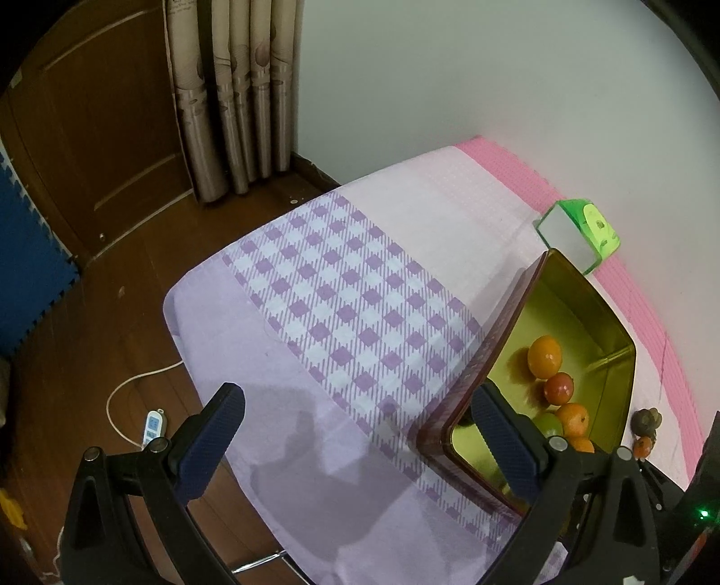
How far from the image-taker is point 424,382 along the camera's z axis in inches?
8.04

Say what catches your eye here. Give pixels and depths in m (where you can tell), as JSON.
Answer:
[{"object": "tray", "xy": [581, 306], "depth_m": 0.246}, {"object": "white cable", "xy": [108, 405]}]

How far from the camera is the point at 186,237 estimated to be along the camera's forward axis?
849mm

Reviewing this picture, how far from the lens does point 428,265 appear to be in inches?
10.08

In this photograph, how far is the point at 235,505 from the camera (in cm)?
53.1

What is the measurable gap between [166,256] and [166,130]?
1.534 feet

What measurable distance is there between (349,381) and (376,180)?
0.231 meters

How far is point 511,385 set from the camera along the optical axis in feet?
0.697

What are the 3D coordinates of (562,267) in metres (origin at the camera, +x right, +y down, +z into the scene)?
(0.222, -0.041, 0.241)

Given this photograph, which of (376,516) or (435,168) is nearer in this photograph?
(376,516)

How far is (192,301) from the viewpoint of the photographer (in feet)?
0.667

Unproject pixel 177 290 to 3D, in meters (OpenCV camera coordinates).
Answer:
(-0.158, -0.014, 0.206)

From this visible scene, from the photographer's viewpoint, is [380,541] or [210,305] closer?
[380,541]

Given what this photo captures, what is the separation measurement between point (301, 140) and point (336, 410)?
103.8 centimetres

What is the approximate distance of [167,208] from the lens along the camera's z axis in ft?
2.938

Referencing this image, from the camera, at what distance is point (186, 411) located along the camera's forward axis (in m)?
0.615

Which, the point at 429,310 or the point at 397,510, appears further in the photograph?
the point at 429,310
